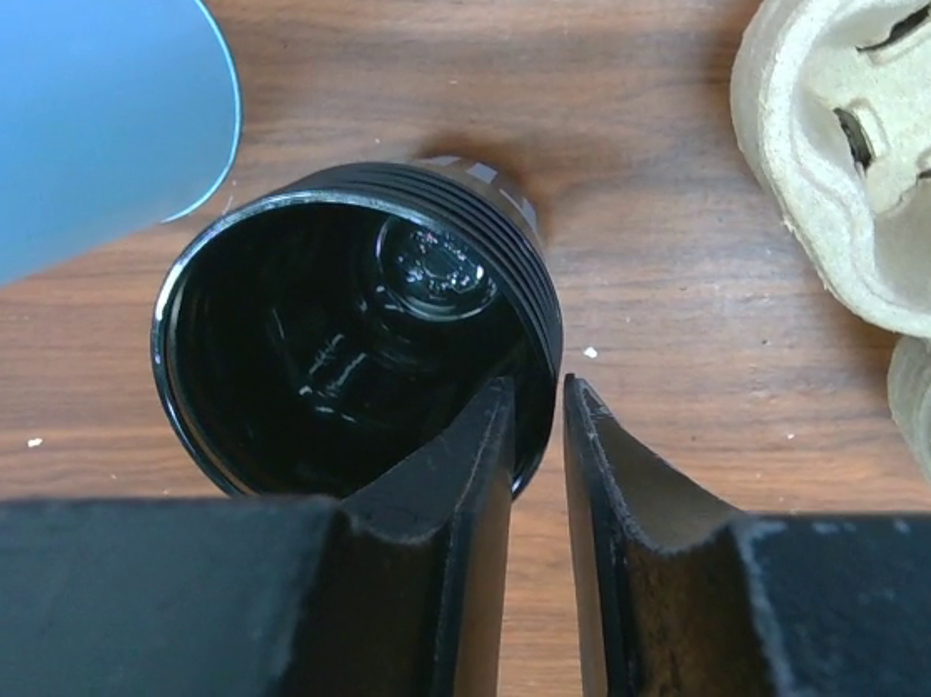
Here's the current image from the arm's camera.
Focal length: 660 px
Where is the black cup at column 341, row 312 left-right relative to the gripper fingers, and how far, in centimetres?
Left 6 cm
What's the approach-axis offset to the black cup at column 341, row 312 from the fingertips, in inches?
2 in
